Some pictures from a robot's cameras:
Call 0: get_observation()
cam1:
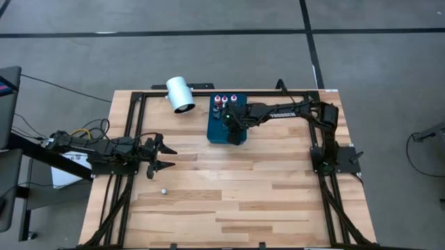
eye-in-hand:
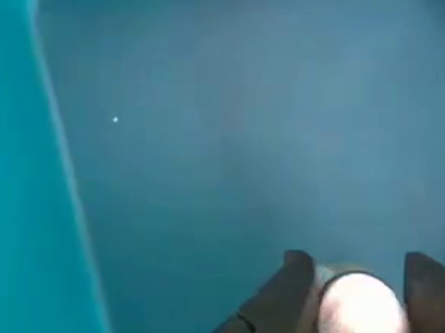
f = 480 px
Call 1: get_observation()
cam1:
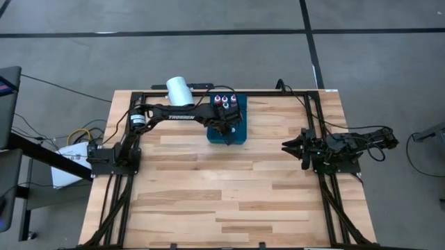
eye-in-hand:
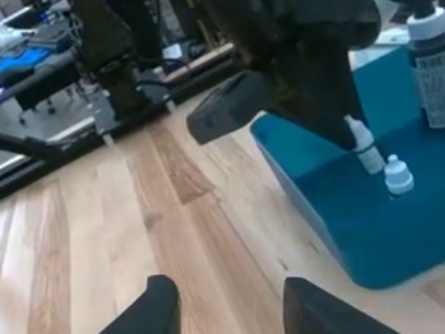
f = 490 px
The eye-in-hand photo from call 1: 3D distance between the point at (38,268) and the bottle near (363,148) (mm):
358
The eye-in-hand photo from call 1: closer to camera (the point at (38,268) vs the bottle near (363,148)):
bottle near (363,148)
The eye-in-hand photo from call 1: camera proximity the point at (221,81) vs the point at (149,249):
point at (149,249)
